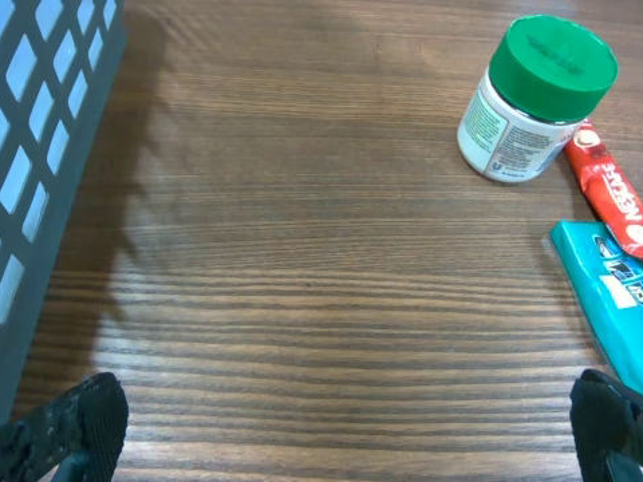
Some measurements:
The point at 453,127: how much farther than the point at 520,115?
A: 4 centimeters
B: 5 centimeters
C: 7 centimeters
C
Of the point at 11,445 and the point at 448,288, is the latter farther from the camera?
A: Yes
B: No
A
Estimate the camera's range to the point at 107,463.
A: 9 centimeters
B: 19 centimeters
A
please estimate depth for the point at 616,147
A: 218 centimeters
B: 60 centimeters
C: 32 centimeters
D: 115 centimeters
C
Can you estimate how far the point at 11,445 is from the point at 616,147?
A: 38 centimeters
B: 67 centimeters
A
